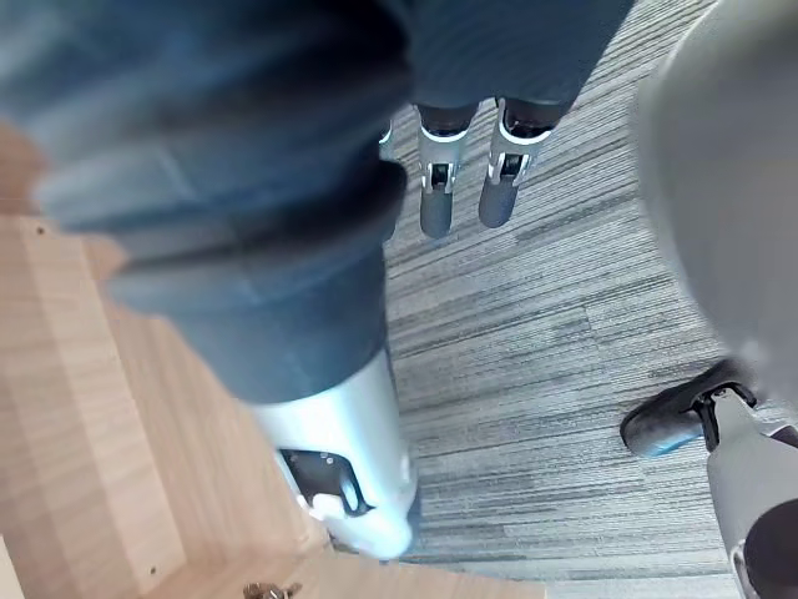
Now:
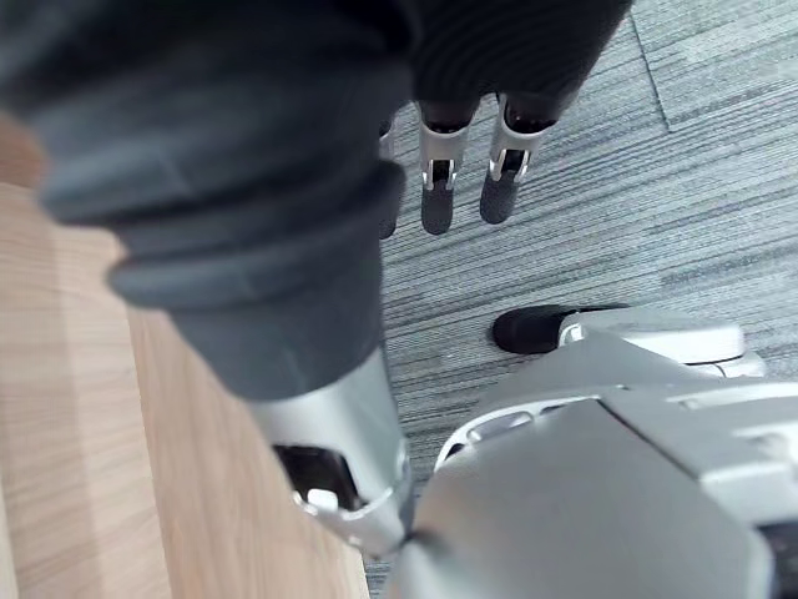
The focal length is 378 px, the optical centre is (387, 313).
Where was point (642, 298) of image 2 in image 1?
[496, 258]
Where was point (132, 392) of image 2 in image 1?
[117, 373]
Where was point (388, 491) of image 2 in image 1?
on the gripper
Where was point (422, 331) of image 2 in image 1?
hidden
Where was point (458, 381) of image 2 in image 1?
hidden
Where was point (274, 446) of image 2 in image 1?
on the gripper
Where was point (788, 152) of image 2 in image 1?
[616, 105]
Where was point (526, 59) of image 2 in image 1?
on the gripper
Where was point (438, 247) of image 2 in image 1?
hidden
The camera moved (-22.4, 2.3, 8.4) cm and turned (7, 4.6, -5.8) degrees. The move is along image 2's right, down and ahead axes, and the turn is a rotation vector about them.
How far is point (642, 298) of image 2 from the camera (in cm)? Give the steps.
Same point in image 1: (496, 258)
Lens distortion: small
Without the rotation = (496, 258) rotated by (-7, -4.6, 5.8) degrees = (466, 315)
Parallax in x = 466 - 642 = -176 px
Pixels from centre = 466 - 387 = 79 px
Depth = (focal length * move right - pixels from centre * move ahead) / parallax = (378 * (-22.4) - 79 * 8.4) / (-176) = (-8467.2 - 663.6) / (-176) = -9130.8 / (-176) = 51.9 cm
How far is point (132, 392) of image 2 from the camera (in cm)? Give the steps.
Same point in image 1: (117, 373)
Lens distortion: small
Without the rotation = (117, 373) rotated by (-7, -4.6, 5.8) degrees = (53, 395)
Parallax in x = 53 - 132 = -79 px
Pixels from centre = 53 - 387 = -334 px
Depth = (focal length * move right - pixels from centre * move ahead) / parallax = (378 * (-22.4) - (-334) * 8.4) / (-79) = (-8467.2 - (-2805.6)) / (-79) = -5661.6 / (-79) = 71.7 cm
